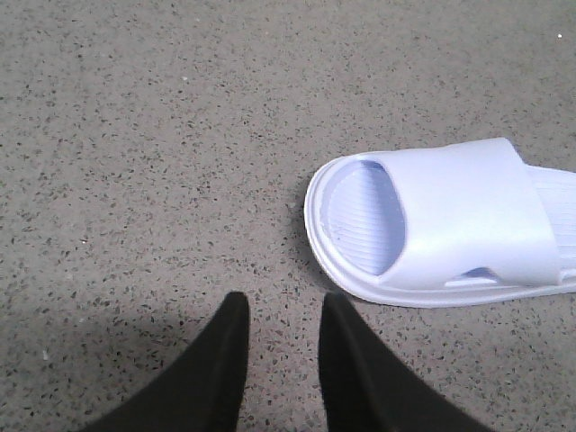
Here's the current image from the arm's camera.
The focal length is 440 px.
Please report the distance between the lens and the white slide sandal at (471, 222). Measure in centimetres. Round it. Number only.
23
